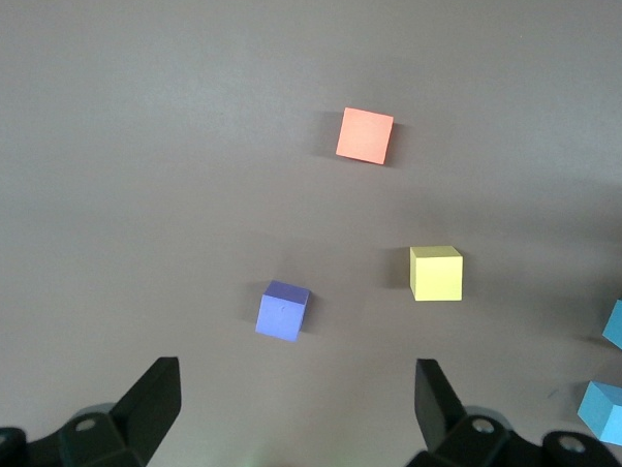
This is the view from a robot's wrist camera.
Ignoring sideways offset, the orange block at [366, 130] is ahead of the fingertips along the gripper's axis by 35.6 centimetres.
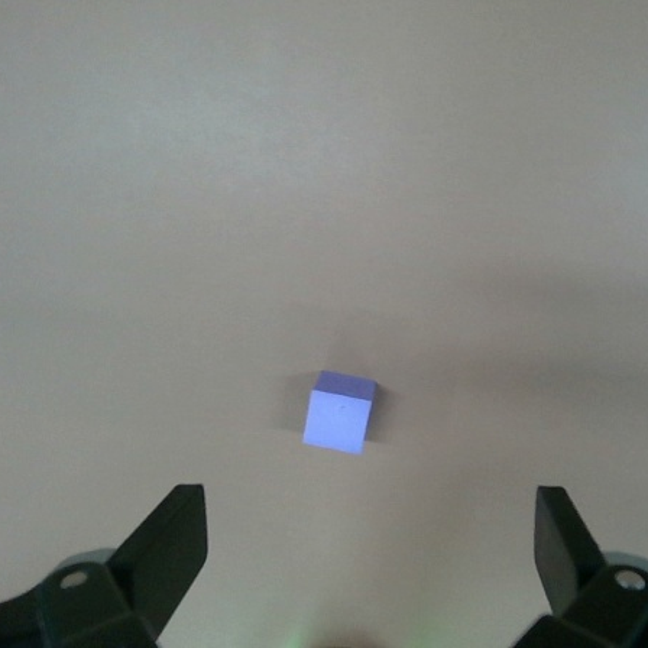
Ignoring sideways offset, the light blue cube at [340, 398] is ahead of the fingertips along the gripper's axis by 39.1 centimetres.
